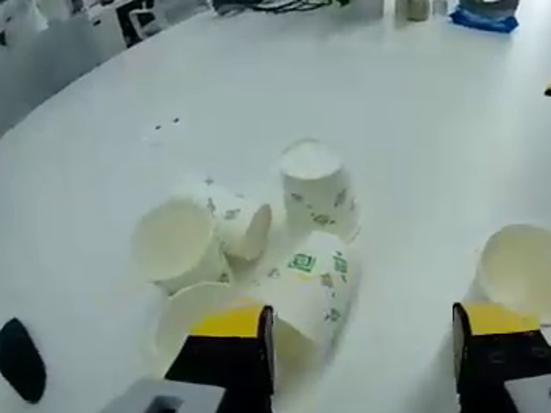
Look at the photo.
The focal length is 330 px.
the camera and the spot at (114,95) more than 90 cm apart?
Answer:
No
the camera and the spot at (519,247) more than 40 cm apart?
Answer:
No
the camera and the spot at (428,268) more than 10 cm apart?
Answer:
Yes
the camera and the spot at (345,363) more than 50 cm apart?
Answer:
No
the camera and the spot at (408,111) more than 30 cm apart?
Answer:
Yes
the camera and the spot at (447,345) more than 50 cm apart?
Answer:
No
